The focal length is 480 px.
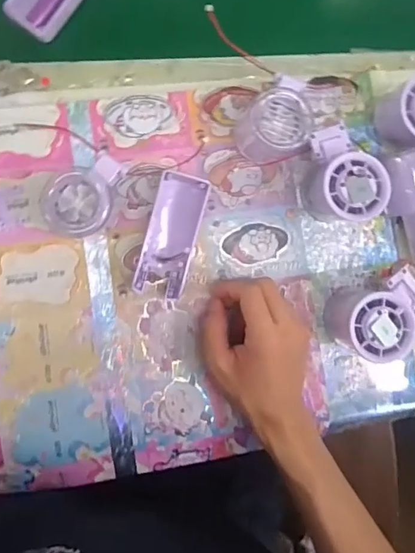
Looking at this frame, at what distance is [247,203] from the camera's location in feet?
1.470

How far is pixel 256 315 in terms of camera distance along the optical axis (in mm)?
397

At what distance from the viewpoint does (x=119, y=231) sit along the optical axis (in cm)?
42.7

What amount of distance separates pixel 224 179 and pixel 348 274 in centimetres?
14.8

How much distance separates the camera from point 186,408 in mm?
452

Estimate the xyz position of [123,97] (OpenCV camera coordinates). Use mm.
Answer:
(-77, -164, 414)

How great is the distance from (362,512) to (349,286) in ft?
0.599

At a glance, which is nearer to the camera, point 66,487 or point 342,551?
point 342,551

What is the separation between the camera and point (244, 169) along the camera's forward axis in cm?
44.4

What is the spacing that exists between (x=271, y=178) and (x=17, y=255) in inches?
9.61

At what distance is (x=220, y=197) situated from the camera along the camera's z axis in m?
0.443

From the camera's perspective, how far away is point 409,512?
0.891 metres

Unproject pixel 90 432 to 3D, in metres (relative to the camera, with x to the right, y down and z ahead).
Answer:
(-0.104, 0.134, 0.437)

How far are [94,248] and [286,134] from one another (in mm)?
197

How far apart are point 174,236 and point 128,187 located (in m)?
0.063

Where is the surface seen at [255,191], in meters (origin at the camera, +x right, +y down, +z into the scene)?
(0.045, -0.081, 0.448)

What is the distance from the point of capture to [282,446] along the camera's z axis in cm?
42.0

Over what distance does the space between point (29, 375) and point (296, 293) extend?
252 mm

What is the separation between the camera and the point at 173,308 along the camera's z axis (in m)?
0.443
